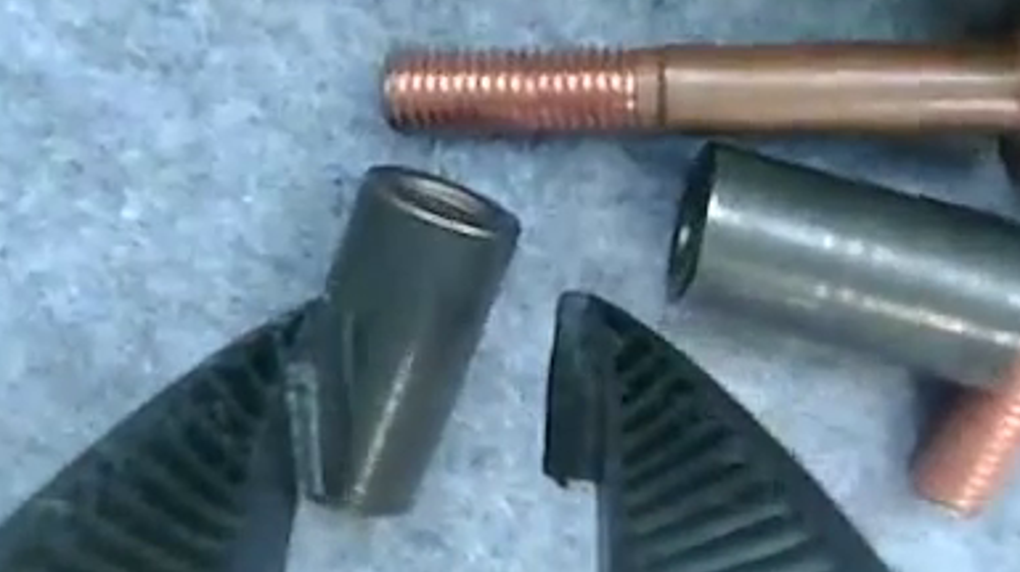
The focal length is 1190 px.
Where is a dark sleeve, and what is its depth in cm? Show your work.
Location: (406, 332)
Endpoints: (324, 505), (450, 182)
Span in pixels = √((450 − 324)² + (505 − 182)²) = 347 px
Physical span ≈ 3.4 cm
Distance from the camera = focal length × physical span ÷ span in pixels = 1190 × 3.4 ÷ 347 = 11.7 cm
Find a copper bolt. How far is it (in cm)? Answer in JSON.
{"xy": [764, 91], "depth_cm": 12.3}
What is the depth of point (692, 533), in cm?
9.2
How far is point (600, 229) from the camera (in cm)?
13.9
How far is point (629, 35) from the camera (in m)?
0.135
